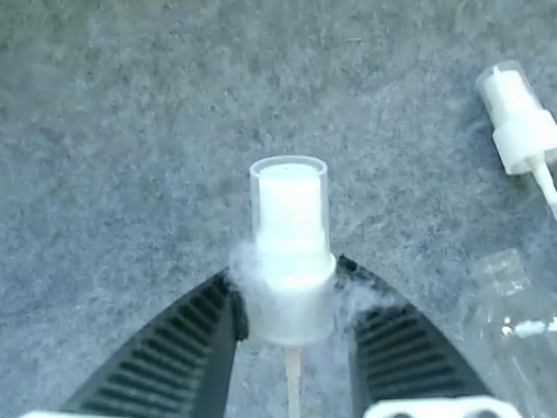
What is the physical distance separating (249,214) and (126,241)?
6.0 cm

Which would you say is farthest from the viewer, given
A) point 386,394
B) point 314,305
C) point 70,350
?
point 70,350

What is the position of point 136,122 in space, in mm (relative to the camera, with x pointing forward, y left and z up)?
(236, 68, 41)

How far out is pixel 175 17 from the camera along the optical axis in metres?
0.24

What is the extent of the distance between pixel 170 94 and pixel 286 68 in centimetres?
5.7

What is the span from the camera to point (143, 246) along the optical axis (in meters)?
0.23

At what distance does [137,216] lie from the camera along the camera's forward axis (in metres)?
0.23

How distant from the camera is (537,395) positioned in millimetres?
189

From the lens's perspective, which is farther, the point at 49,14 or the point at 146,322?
the point at 49,14

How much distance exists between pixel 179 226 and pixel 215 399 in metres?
0.13

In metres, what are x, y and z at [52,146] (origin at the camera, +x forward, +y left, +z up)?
(0.244, 0.111, 0.031)

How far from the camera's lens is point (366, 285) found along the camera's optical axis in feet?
0.37

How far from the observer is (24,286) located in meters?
0.24

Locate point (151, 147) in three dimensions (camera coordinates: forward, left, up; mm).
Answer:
(233, 60, 29)

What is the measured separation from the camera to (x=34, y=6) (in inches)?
10.01

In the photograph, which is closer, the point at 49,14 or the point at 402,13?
the point at 402,13

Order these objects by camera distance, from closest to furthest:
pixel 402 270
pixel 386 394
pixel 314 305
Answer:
pixel 386 394, pixel 314 305, pixel 402 270

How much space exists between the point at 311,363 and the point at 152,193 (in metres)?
0.10

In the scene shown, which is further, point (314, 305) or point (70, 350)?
point (70, 350)

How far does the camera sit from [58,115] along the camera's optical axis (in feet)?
0.80

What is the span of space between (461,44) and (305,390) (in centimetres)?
16.0

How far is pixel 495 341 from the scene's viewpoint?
0.20m

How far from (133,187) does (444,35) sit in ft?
0.51
